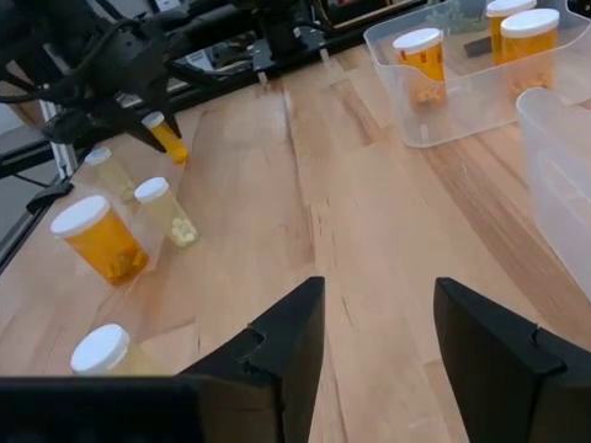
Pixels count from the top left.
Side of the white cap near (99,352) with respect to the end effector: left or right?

From what I can see, left.

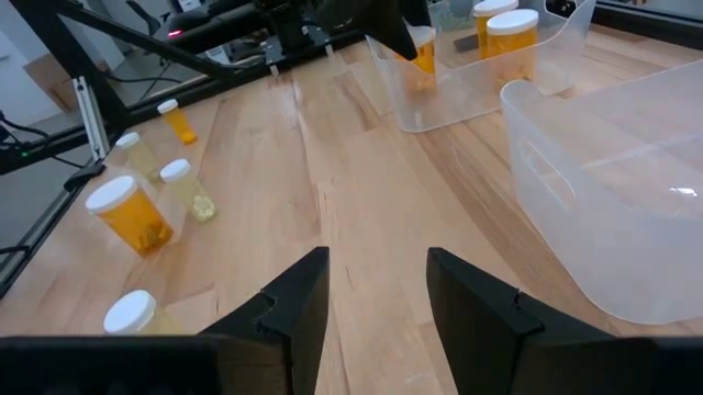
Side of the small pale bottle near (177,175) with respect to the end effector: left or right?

From what I can see, left.

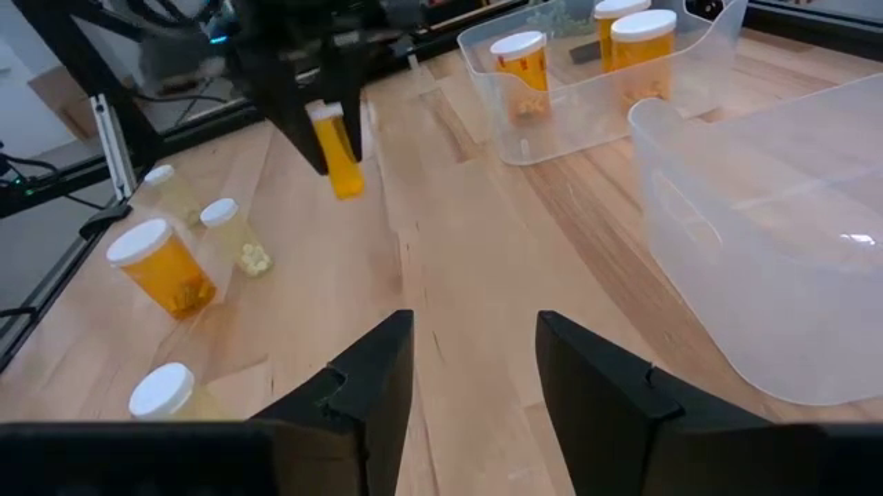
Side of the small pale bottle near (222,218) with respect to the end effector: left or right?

From what I can see, left.

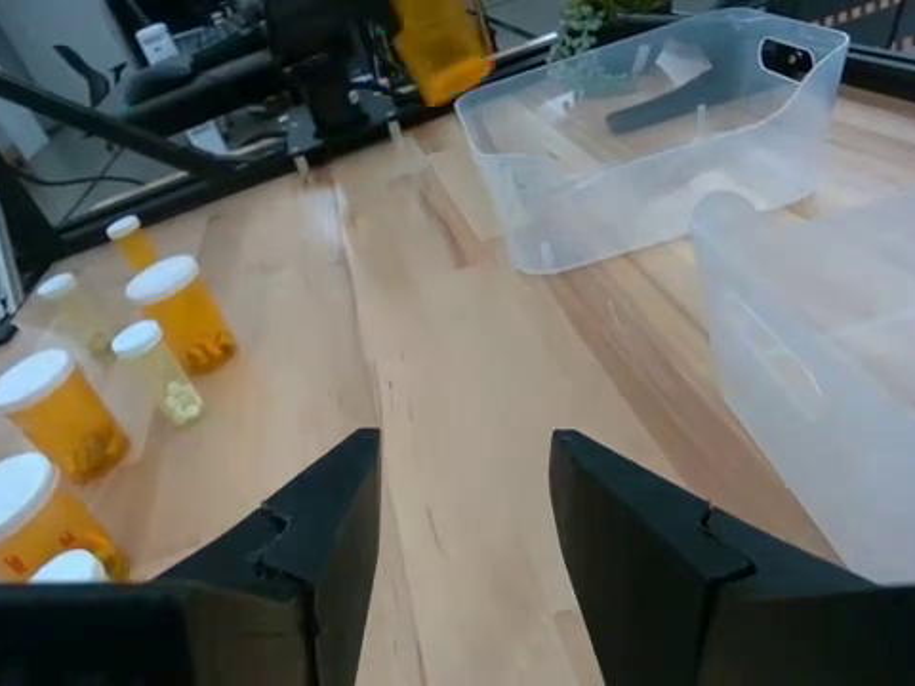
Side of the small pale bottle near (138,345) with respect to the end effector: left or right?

From what I can see, left.

